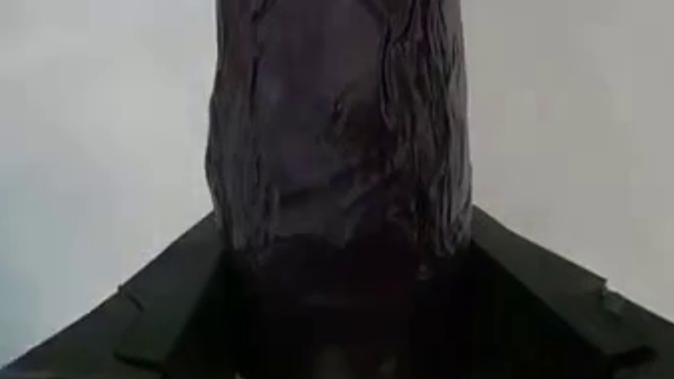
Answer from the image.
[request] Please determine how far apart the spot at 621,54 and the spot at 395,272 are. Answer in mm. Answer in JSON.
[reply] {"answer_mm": 155}
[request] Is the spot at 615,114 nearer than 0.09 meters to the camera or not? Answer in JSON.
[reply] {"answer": false}
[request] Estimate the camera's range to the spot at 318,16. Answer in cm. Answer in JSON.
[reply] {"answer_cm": 7}
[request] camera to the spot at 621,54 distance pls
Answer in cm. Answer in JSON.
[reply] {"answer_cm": 20}
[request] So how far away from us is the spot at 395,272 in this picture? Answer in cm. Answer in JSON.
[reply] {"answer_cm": 8}
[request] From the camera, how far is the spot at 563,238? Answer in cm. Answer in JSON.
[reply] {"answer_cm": 20}
